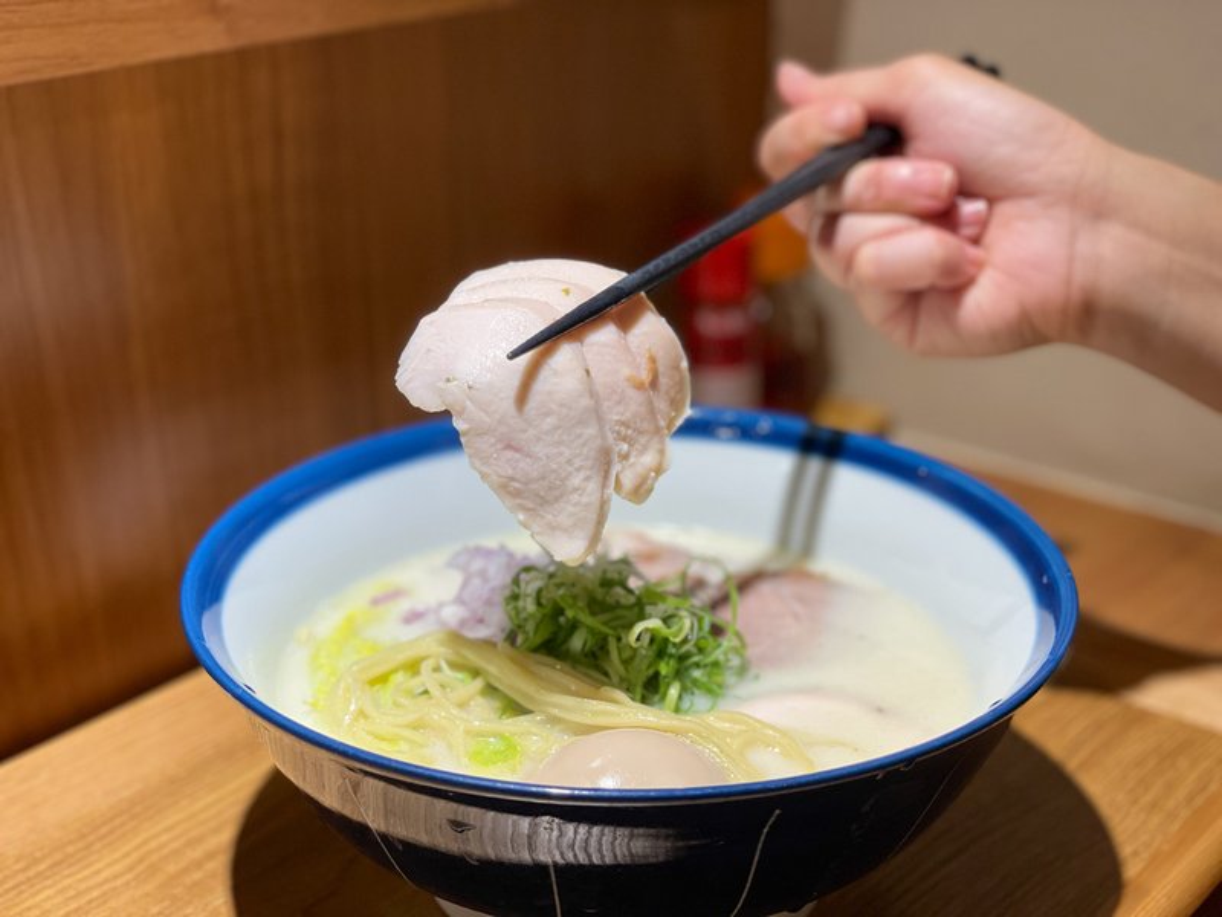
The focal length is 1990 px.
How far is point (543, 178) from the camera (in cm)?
71.9
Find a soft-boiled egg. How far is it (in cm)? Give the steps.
Pixel: (630, 763)
Edges: (543, 763), (724, 771)
Apparent span = √((724 - 543)² + (771 - 763)²) = 181 px
Real span ≈ 4.2 cm
Depth = focal length × real span / apparent span = 1990 × 4.2 / 181 = 46.2 cm
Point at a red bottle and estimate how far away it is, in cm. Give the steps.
Pixel: (723, 327)
Edges: (720, 245), (727, 405)
Apparent span = √((727 - 720)² + (405 - 245)²) = 160 px
Real span ≈ 6.2 cm
Depth = focal length × real span / apparent span = 1990 × 6.2 / 160 = 77.1 cm
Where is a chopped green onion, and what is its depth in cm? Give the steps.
Pixel: (630, 630)
Edges: (507, 593), (746, 667)
Apparent span = √((746 - 507)² + (667 - 593)²) = 250 px
Real span ≈ 6.5 cm
Depth = focal length × real span / apparent span = 1990 × 6.5 / 250 = 51.7 cm
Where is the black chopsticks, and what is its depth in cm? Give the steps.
Pixel: (721, 231)
Edges: (507, 356), (892, 127)
Apparent span = √((892 - 507)² + (356 - 127)²) = 448 px
Real span ≈ 12.0 cm
Depth = focal length × real span / apparent span = 1990 × 12.0 / 448 = 53.3 cm
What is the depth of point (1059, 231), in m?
0.61
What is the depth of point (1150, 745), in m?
0.56
